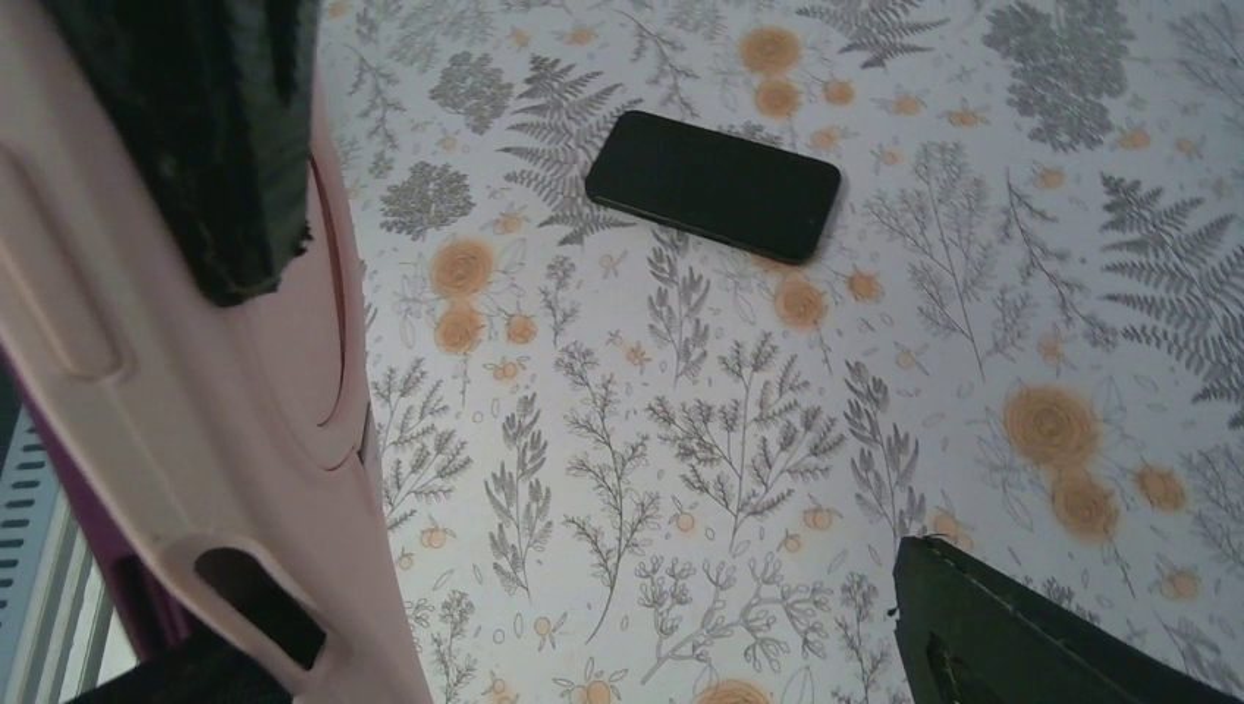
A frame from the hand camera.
Question: Looking at this picture, how long is the bare black phone? No need to be exact.
Answer: 15 cm

Question: The case or the bare black phone: which one is farther away from the camera?
Answer: The bare black phone

